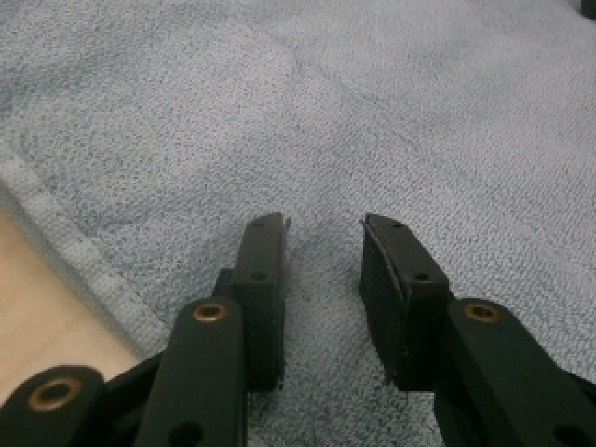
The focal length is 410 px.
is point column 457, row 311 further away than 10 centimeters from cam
no
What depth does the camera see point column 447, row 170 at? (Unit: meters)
0.161
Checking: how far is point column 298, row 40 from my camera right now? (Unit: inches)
7.2
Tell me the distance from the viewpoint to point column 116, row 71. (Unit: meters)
0.142
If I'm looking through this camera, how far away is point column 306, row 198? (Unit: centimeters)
12.9
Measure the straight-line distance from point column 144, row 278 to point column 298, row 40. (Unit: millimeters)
135
